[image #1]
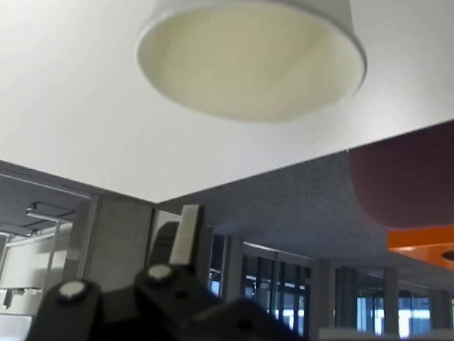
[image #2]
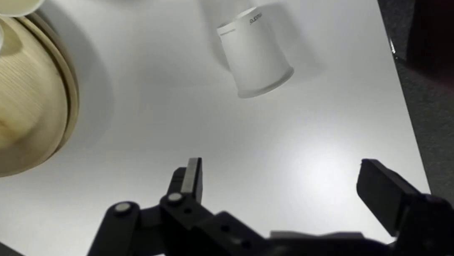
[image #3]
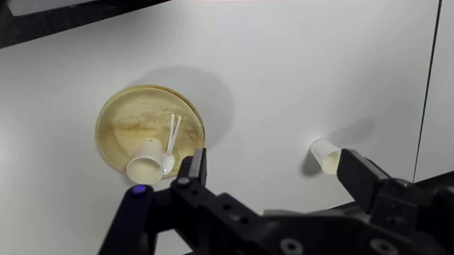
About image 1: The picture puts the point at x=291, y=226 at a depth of 400 cm.
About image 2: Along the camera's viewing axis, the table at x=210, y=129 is 45 cm out.
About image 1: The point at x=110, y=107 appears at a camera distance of 41 cm.
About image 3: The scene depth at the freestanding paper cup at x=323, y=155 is 66 cm.
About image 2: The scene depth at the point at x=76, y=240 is 55 cm.
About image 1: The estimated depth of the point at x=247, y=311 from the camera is 10 cm.
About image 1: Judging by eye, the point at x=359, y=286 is 515 cm from the camera.
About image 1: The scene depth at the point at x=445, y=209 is 53 cm.
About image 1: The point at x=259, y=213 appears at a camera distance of 365 cm.
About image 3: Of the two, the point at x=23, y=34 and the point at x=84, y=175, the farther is the point at x=84, y=175.
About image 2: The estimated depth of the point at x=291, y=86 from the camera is 43 cm.
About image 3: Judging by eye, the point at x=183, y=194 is 11 cm from the camera.
